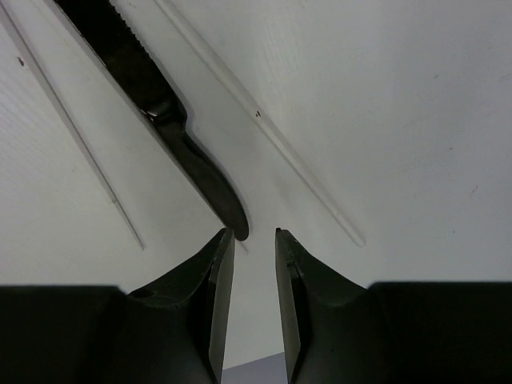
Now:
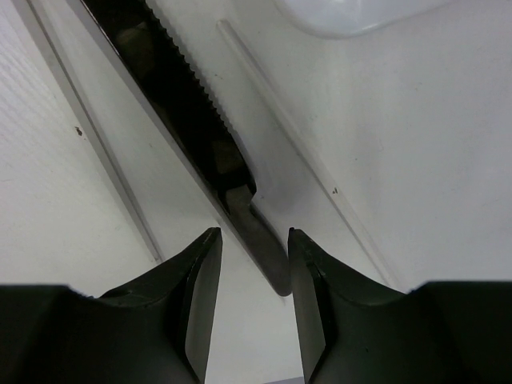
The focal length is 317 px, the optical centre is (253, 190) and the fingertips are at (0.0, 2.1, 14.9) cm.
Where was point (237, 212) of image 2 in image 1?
[173, 140]
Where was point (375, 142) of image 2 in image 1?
[283, 62]
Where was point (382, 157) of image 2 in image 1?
[293, 76]
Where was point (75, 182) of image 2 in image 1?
[29, 121]
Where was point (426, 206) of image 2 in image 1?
[350, 129]
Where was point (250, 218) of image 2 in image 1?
[187, 148]
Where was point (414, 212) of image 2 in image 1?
[340, 136]
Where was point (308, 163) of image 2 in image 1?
[228, 88]
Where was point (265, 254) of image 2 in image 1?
[210, 187]
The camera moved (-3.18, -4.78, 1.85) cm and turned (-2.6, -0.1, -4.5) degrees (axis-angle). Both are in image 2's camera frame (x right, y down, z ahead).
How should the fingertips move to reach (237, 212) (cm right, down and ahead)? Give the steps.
In image 1: (173, 140)
Lens distortion: small
Corrected for the turn = (173, 140) rotated by (2.6, 0.1, 4.5) degrees = (178, 119)
Disparity in y = 119 - 212 = -93 px
Pixels from centre = 119 - 190 = -71 px
Depth = (focal length × move down - pixels from centre × move ahead) / disparity = (317 × (-4.78) - (-71) × 1.85) / (-93) = (-1515.26 - (-131.35)) / (-93) = -1383.91 / (-93) = 14.9 cm
Right of the camera = (x - centre x) × depth / focal length = (237 - 253) × 14.9 / 317 = -0.8 cm
Down from the camera = (y - centre y) × depth / focal length = (212 - 190) × 14.9 / 317 = 1.0 cm
From the fingertips = (right, down, depth) - fingertips = (-0.8, 1.0, 14.9) - (0.0, 2.1, 14.9) = (-0.8, -1.1, 0.0) cm
Between the fingers? maybe
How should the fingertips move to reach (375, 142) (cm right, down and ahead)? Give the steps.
In image 1: (283, 62)
Lens distortion: small
Corrected for the turn = (283, 62) rotated by (2.6, 0.1, 4.5) degrees = (295, 48)
Disparity in y = 48 - 142 = -94 px
Pixels from centre = 48 - 190 = -142 px
Depth = (focal length × move down - pixels from centre × move ahead) / disparity = (317 × (-4.78) - (-142) × 1.85) / (-94) = (-1515.26 - (-262.7)) / (-94) = -1252.56 / (-94) = 13.3 cm
Right of the camera = (x - centre x) × depth / focal length = (375 - 253) × 13.3 / 317 = 5.1 cm
Down from the camera = (y - centre y) × depth / focal length = (142 - 190) × 13.3 / 317 = -2.0 cm
From the fingertips = (right, down, depth) - fingertips = (5.1, -2.0, 13.3) - (0.0, 2.1, 14.9) = (5.1, -4.1, -1.6) cm
Between the fingers? no
